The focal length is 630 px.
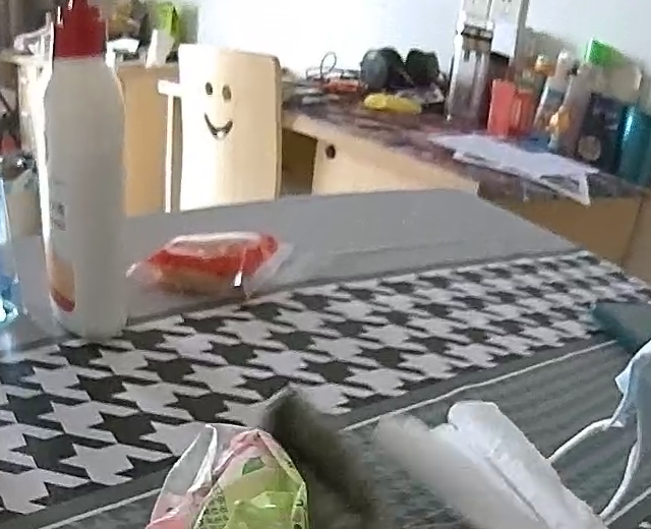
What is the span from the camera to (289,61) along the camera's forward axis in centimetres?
199.4

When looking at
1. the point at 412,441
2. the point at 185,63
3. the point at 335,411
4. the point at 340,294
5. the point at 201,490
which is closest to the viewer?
the point at 201,490

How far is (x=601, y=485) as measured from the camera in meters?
0.260

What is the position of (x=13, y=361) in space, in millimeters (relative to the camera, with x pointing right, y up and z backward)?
(-158, -42, -290)

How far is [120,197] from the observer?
0.301m

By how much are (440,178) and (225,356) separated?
22.92 inches

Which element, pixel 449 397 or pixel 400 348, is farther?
pixel 400 348

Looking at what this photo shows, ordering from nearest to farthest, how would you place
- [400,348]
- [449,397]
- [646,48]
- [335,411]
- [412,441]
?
[412,441], [335,411], [449,397], [400,348], [646,48]

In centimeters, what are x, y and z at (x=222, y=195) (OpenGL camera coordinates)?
(-20.7, 14.7, -128.5)

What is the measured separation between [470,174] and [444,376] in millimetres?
542

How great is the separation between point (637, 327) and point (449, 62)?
1.230m

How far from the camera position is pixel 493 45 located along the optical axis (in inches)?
50.46

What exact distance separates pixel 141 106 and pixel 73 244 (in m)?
1.558

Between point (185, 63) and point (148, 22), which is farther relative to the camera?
point (148, 22)

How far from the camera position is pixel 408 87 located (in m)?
1.363

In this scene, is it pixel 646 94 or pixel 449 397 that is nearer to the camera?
pixel 449 397

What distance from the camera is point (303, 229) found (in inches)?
20.01

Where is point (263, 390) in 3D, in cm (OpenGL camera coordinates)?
(-2.9, -5.9, -29.1)

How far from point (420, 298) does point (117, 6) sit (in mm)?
3130

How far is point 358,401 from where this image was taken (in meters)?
0.293

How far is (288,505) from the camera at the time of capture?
11.4 centimetres

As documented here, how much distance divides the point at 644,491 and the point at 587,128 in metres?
1.055

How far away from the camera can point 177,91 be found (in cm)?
139.2
